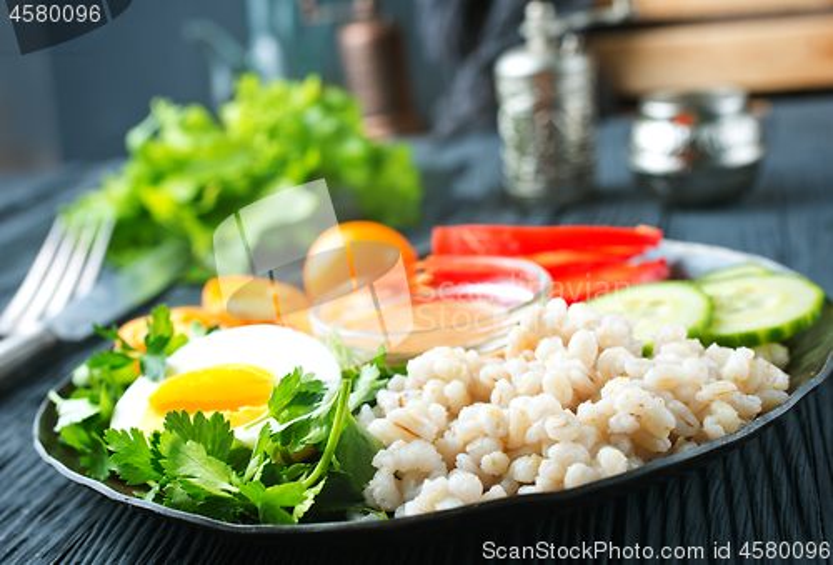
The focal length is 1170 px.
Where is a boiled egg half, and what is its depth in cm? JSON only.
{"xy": [225, 379], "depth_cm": 31.2}
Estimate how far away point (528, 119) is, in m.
0.530
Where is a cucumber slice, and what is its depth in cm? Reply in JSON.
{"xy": [762, 309], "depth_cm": 33.5}
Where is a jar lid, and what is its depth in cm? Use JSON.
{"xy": [693, 102], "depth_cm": 50.3}
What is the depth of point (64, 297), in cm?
44.4
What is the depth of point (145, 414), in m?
0.313
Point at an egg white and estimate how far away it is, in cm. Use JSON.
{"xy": [235, 350], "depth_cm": 32.0}
